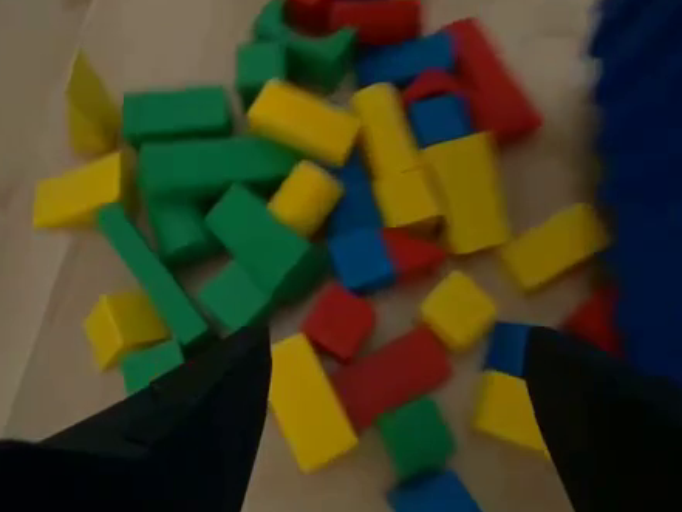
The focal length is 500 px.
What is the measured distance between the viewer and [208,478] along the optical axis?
2.90 inches

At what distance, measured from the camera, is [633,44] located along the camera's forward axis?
23.2cm

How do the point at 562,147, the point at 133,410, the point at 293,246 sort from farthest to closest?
the point at 562,147
the point at 293,246
the point at 133,410

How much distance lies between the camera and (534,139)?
1.073 feet

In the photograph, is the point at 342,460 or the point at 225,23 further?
the point at 225,23

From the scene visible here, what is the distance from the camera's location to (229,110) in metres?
0.299

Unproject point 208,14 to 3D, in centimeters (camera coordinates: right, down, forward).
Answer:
(-9.3, -16.8, 35.3)

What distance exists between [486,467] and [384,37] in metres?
0.264

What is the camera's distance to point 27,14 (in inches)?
13.74

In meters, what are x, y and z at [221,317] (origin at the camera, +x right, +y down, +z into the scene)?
(-0.060, 0.031, 0.254)

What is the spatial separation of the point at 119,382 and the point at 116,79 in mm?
197

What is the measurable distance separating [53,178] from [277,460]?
0.704 ft

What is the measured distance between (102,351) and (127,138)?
11.8 cm

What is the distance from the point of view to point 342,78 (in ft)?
1.100

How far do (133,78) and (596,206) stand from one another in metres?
0.310

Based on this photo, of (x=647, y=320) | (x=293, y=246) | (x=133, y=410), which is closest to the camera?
(x=133, y=410)

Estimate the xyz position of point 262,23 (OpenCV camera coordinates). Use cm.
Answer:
(-4.8, -14.3, 31.1)

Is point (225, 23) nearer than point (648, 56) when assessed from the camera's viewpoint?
No

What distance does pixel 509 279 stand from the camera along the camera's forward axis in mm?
295

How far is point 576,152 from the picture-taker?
325 mm

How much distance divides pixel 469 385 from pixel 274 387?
10.8 centimetres

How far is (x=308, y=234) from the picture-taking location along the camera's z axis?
27.0 centimetres

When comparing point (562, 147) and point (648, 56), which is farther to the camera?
point (562, 147)
